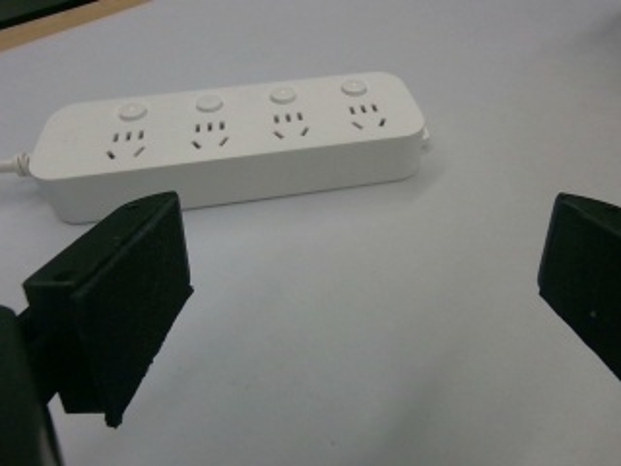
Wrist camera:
I'd like the distance from the camera to the spot at pixel (429, 373). A rough figure will do.
=> Approx. 0.17m
checking depth order, the spot at pixel (425, 447) or the power strip located at (229, 150) nearer the camera? Write 'can't see it' for anything that's not in the picture.
=> The spot at pixel (425, 447)
Estimate how far from the lens the spot at pixel (204, 350) is. A rough figure will do.
=> Approx. 0.18m
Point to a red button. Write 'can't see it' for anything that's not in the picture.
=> can't see it
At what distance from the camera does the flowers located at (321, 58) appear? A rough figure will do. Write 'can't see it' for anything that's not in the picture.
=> can't see it
